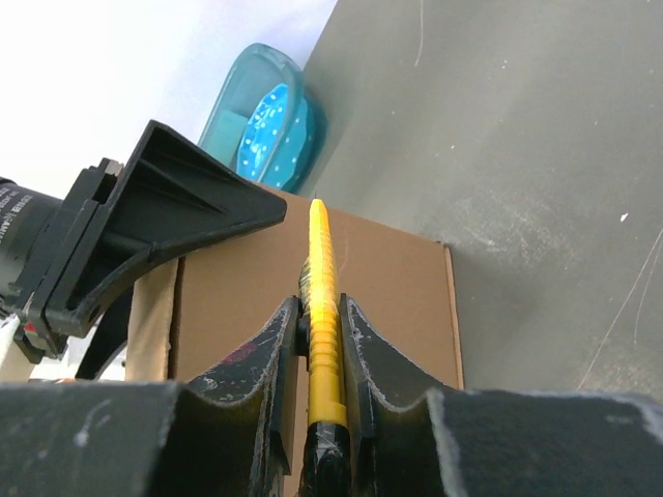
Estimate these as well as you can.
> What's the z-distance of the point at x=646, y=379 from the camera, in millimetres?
261
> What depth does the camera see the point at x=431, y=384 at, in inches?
3.3
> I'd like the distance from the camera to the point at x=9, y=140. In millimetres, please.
590
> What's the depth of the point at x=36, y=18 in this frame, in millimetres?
522
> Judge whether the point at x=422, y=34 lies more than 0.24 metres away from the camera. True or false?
true
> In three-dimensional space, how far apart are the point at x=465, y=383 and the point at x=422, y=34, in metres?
0.383
